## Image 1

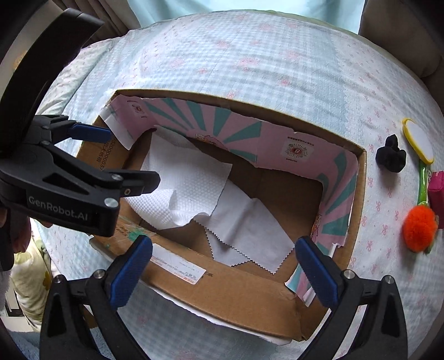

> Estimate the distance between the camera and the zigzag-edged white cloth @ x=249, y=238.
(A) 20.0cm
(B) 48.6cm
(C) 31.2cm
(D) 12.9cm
(A) 20.0cm
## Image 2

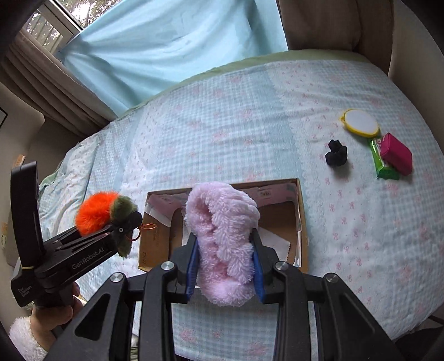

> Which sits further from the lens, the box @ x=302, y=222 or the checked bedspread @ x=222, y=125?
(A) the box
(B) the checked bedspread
(B) the checked bedspread
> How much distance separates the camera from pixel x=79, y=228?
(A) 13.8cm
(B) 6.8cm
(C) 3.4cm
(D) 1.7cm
(A) 13.8cm
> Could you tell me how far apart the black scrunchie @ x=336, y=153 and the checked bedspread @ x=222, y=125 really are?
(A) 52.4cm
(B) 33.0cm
(B) 33.0cm
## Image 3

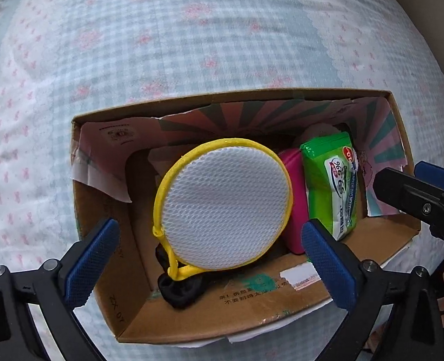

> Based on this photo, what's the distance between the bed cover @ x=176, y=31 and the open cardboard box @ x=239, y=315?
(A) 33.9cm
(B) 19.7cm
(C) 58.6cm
(A) 33.9cm
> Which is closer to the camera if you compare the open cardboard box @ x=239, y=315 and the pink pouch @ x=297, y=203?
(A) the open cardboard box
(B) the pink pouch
(A) the open cardboard box
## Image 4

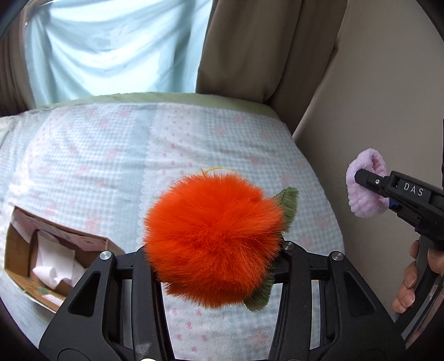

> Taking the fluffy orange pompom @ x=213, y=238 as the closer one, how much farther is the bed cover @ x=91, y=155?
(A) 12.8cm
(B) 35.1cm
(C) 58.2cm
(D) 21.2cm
(B) 35.1cm
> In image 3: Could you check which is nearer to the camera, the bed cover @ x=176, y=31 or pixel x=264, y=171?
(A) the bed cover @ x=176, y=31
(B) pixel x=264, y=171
(B) pixel x=264, y=171
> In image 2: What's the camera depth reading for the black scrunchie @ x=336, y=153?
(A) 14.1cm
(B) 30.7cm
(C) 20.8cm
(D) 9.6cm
(B) 30.7cm
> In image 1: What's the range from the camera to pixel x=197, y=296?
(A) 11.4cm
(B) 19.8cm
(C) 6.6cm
(A) 11.4cm
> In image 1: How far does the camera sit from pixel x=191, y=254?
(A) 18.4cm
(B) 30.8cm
(A) 18.4cm
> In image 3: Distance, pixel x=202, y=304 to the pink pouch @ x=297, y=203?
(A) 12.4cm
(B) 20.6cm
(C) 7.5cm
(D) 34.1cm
(A) 12.4cm
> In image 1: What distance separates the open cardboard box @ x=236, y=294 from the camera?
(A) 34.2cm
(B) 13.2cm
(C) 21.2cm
(B) 13.2cm
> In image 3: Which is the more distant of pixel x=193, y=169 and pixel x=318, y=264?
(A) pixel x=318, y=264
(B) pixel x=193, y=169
(B) pixel x=193, y=169
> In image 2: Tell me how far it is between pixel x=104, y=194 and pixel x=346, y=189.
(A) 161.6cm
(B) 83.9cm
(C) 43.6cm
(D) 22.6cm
(C) 43.6cm
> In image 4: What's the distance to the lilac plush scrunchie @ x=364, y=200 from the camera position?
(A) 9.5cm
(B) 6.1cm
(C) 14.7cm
(C) 14.7cm
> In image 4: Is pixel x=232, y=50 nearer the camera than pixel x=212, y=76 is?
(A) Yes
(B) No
(A) Yes
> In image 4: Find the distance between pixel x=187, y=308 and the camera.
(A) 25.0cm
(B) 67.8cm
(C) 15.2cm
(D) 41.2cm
(A) 25.0cm
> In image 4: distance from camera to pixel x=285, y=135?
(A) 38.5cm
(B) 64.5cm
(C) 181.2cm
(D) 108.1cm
(B) 64.5cm
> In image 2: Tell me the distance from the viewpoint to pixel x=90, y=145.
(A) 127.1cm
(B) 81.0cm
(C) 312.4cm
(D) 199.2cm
(B) 81.0cm
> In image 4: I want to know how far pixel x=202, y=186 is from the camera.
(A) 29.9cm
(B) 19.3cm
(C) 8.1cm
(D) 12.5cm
(C) 8.1cm
